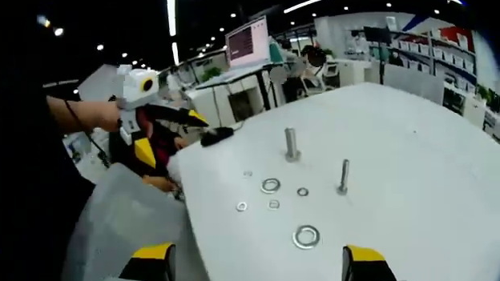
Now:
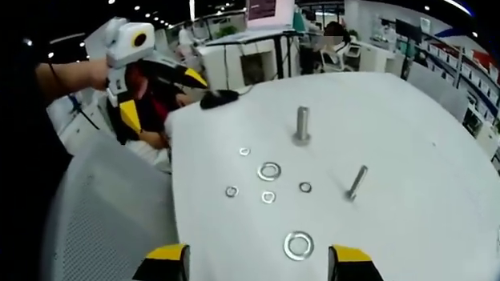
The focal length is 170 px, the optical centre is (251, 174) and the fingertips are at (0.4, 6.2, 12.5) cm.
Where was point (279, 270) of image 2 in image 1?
[290, 260]
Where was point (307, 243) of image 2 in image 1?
[313, 234]
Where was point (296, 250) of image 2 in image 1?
[304, 241]
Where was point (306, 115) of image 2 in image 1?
[293, 135]
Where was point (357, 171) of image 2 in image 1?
[342, 166]
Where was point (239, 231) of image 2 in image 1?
[252, 235]
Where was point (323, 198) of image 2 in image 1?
[319, 197]
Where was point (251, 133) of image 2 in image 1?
[249, 159]
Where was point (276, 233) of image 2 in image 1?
[284, 230]
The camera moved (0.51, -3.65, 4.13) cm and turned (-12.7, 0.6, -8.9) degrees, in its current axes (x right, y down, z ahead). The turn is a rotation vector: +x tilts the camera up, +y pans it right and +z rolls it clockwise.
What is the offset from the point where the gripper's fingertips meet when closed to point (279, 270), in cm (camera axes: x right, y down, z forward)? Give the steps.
Match in image 1: (290, 260)
Lens distortion: large, but it mostly cancels out here
Without the rotation = (290, 260) rotated by (12.7, -0.6, 8.9) degrees = (275, 221)
Shift in y = 221 - 270 = -49 px
Pixels from centre = 221 - 174 = 47 px
Depth = (focal length * move down - pixels from centre * move ahead) / shift = (170 * (-3.65) - 47 * 4.13) / (-49) = (-620.5 - 194.11) / (-49) = -814.61 / (-49) = 16.6 cm
Right of the camera ~ 3.1 cm
Down from the camera ~ 10.6 cm
From the fingertips = (right, down, depth) - fingertips = (3.1, 10.6, 16.6) - (0.4, 6.2, 12.5) = (2.7, 4.4, 4.1) cm
Between the fingers? no
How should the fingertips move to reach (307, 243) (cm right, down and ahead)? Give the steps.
Match in image 1: (313, 234)
Lens distortion: small
Without the rotation = (313, 234) rotated by (12.7, -0.6, 8.9) degrees = (301, 202)
Shift in y = 202 - 243 = -41 px
Pixels from centre = 202 - 174 = 28 px
Depth = (focal length * move down - pixels from centre * move ahead) / shift = (170 * (-3.65) - 28 * 4.13) / (-41) = (-620.5 - 115.64) / (-41) = -736.14 / (-41) = 18.0 cm
Right of the camera ~ 6.5 cm
Down from the camera ~ 8.1 cm
From the fingertips = (right, down, depth) - fingertips = (6.5, 8.1, 18.0) - (0.4, 6.2, 12.5) = (6.1, 1.9, 5.5) cm
Between the fingers? no
